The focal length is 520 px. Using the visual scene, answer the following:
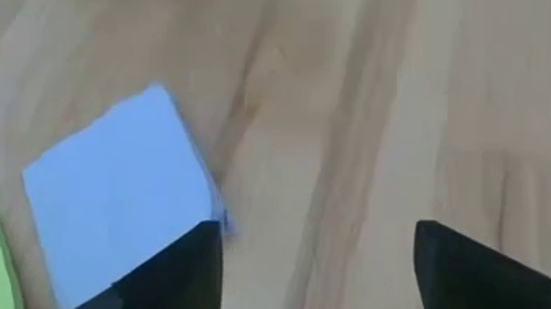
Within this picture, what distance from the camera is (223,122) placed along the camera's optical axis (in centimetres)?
23.2

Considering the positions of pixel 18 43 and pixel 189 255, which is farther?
pixel 18 43

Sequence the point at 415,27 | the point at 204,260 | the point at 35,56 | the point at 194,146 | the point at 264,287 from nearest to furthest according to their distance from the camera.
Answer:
the point at 204,260 < the point at 264,287 < the point at 194,146 < the point at 415,27 < the point at 35,56

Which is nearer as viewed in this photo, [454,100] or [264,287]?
[264,287]

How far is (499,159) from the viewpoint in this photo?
0.674ft

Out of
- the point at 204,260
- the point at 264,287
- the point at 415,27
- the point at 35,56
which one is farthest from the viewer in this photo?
the point at 35,56

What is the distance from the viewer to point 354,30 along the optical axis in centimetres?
24.7

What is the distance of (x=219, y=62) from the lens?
0.25 metres

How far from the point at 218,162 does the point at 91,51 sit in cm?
10.0

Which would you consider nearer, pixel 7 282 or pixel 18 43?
pixel 7 282

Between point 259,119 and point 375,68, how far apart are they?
5.8 cm

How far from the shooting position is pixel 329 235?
20.0 cm

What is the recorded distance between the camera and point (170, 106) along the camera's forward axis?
0.22m

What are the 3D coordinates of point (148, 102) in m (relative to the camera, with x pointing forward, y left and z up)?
(0.224, 0.055, 0.023)

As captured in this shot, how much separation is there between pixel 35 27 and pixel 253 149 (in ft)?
0.49

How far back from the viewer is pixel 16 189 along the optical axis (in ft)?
0.76

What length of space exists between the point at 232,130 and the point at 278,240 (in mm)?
56

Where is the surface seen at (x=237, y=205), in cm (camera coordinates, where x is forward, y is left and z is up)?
(21.1, 1.6, -2.1)

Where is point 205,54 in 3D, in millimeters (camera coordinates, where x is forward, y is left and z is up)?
(253, 34, 49)

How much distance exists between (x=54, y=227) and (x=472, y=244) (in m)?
0.18

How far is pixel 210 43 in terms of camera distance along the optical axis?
0.840 ft

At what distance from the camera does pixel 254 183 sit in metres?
0.21

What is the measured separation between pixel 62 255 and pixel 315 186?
0.11 meters
